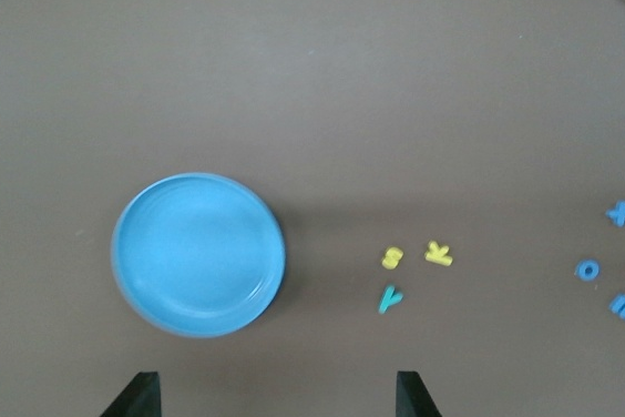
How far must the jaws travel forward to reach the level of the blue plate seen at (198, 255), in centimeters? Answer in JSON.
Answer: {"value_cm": 35.5}
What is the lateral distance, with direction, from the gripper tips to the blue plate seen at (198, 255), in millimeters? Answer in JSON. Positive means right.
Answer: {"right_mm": -120}
